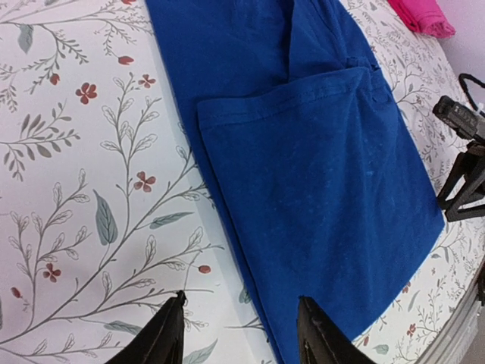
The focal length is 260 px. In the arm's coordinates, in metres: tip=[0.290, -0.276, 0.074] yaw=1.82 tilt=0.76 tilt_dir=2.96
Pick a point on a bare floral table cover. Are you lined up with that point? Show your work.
Bare floral table cover: pixel (110, 225)
Spot straight below the gripper: (201, 281)
Gap right in the image ≈ -0.060 m
Gap up in the image ≈ 0.034 m
Image right, in the arm's axes = (cos(yaw), sin(yaw)) = (cos(1.82), sin(1.82)) = (-0.247, 0.969)
Image up, in the arm's axes = (-sin(yaw), cos(yaw)) = (-0.969, -0.247)
Move = gap right × image right + gap up × image up = -0.060 × (-0.247, 0.969) + 0.034 × (-0.969, -0.247) = (-0.018, -0.067) m
Goal = tip + move = (0.290, -0.276) + (-0.018, -0.067) = (0.272, -0.343) m
Length of the move = √((-0.018)² + (-0.067)²) = 0.069 m
Lined up (within 0.02 m)? 0.069 ≥ 0.02, so no
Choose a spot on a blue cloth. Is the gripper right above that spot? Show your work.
Blue cloth: pixel (312, 168)
Spot straight below the gripper: (201, 281)
Gap right in the image ≈ 0.078 m
Gap up in the image ≈ 0.078 m
Image right, in the arm's axes = (cos(yaw), sin(yaw)) = (cos(1.82), sin(1.82)) = (-0.247, 0.969)
Image up, in the arm's axes = (-sin(yaw), cos(yaw)) = (-0.969, -0.247)
Move = gap right × image right + gap up × image up = 0.078 × (-0.247, 0.969) + 0.078 × (-0.969, -0.247) = (-0.095, 0.056) m
Goal = tip + move = (0.290, -0.276) + (-0.095, 0.056) = (0.195, -0.220) m
Length of the move = √((-0.095)² + 0.056²) = 0.110 m
Lined up (within 0.02 m)? 0.110 ≥ 0.02, so no
